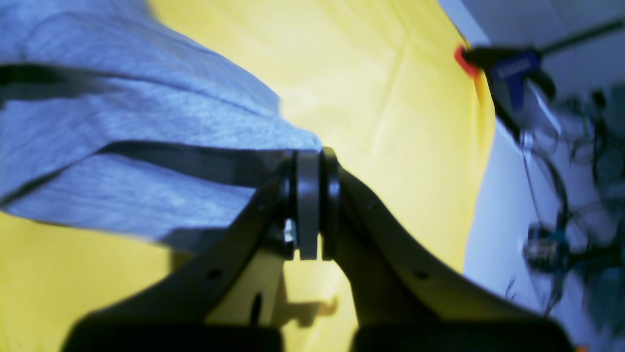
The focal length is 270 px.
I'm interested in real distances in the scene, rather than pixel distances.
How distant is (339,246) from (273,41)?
0.22 m

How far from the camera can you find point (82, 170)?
0.15 metres

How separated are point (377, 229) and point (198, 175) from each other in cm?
14.8

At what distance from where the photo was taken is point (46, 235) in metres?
0.15

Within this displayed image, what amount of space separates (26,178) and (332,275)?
0.22m

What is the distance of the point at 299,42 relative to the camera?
26.8cm

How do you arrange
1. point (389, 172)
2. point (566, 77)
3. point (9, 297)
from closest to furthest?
point (9, 297), point (389, 172), point (566, 77)

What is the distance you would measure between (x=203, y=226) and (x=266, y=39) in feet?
0.58

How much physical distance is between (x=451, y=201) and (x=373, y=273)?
34.3 cm

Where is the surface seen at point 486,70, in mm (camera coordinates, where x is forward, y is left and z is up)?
(406, -263, 162)

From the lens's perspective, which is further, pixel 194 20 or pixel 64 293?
pixel 194 20

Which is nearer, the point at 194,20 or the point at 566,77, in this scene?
the point at 194,20

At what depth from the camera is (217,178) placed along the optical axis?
18.9 centimetres

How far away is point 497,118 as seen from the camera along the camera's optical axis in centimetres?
46.0

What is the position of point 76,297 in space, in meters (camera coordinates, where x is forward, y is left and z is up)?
(0.157, 0.141, -0.071)

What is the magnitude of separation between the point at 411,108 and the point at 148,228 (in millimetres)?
314

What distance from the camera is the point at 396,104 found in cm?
33.1

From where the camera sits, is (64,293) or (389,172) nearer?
(64,293)

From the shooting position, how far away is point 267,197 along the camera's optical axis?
3.45 inches

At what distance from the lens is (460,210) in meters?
0.37

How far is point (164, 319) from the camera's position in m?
0.05

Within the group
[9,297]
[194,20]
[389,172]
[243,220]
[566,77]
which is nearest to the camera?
[243,220]

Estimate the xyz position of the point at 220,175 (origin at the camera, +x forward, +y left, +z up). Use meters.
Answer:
(0.189, 0.066, 0.000)
